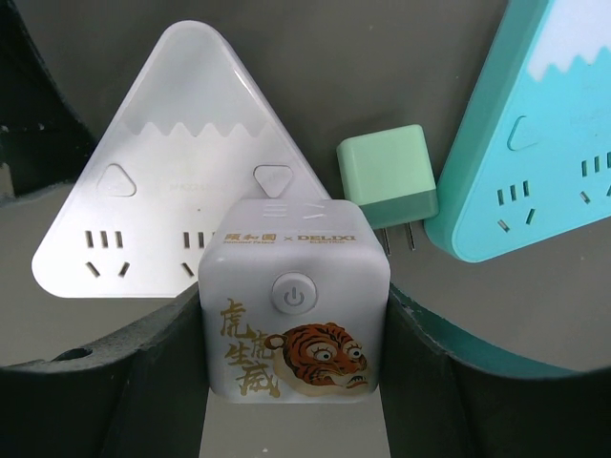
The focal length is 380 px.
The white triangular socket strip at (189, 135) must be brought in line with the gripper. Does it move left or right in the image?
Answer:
Right
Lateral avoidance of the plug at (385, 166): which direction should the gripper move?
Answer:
Left
